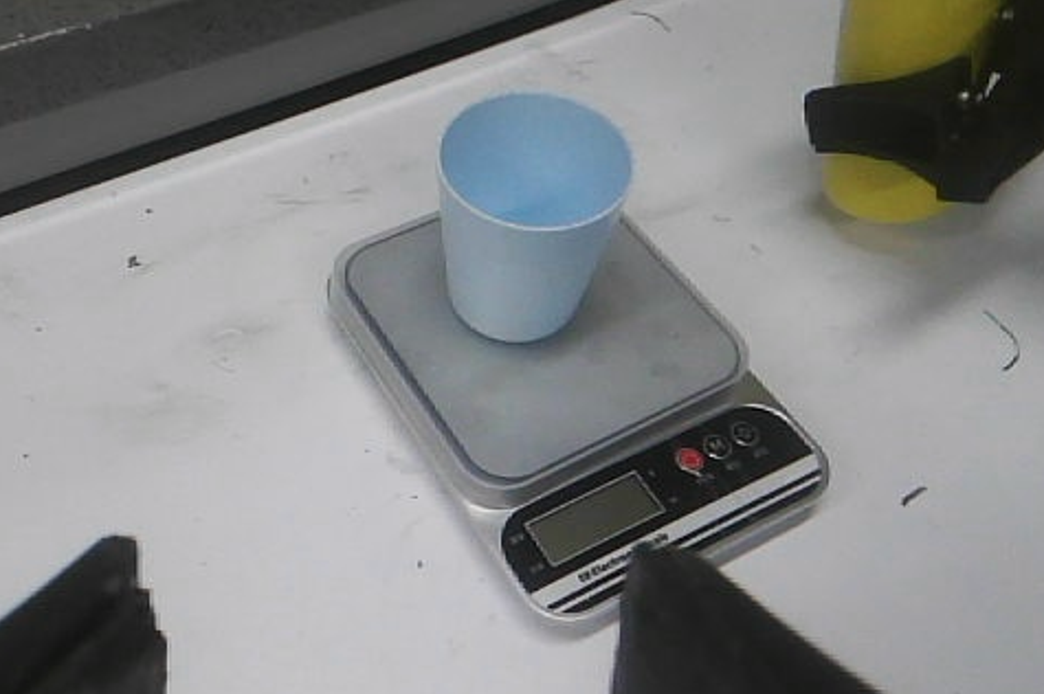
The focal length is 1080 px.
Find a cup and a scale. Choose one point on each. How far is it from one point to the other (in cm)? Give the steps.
Cup: at (535, 165), depth ≈ 44.0 cm
Scale: at (612, 435), depth ≈ 43.6 cm
Difference in the image plane ≈ 11.4 cm
Depth difference = 44.0 - 43.6 = 0.4 cm
Distance = sqrt(difference in the image plane^2 + depth difference^2) = sqrt(11.4^2 + 0.4^2) = 11.4 cm
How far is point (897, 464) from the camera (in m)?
0.47
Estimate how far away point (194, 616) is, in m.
0.42
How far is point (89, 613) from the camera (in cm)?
9.9
